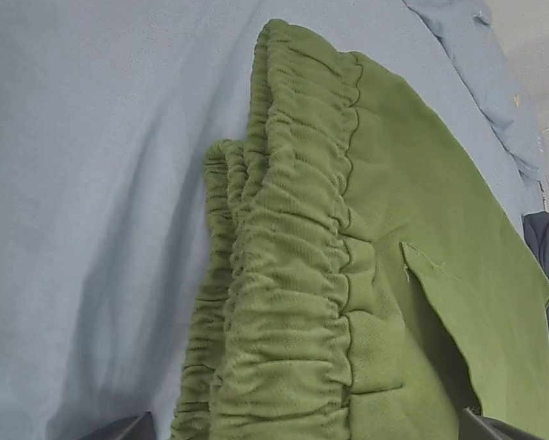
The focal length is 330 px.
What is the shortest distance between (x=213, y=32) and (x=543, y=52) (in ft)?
5.902

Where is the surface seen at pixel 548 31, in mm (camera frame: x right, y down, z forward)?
(1274, -951, 1193)

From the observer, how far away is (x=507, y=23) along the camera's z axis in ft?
4.055

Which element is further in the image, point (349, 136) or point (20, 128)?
point (349, 136)

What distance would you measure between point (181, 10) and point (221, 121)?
0.169ft

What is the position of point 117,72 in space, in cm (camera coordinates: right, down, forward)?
(-4.8, -4.6, 9.6)

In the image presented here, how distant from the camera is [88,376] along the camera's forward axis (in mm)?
65

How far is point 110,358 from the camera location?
70 millimetres

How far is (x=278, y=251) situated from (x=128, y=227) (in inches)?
1.56

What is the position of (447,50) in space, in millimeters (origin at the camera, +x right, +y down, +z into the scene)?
(253, -262, 441)

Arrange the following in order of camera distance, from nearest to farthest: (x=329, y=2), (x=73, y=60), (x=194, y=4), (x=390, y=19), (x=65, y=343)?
(x=65, y=343) → (x=73, y=60) → (x=194, y=4) → (x=329, y=2) → (x=390, y=19)

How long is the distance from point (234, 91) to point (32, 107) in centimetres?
7.2

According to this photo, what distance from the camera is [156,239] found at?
8.8 centimetres

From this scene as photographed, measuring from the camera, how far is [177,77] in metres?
0.110

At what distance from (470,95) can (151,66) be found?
0.549 meters

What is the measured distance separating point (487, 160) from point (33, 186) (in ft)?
1.715

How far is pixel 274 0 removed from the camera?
0.555 feet

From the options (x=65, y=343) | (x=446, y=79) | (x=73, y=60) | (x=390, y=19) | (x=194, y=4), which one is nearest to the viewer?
(x=65, y=343)

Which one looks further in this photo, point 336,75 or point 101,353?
point 336,75

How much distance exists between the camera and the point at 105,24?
0.320 feet

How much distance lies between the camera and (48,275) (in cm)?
6.8

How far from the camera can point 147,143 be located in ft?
0.310

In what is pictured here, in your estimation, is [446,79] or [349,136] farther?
[446,79]
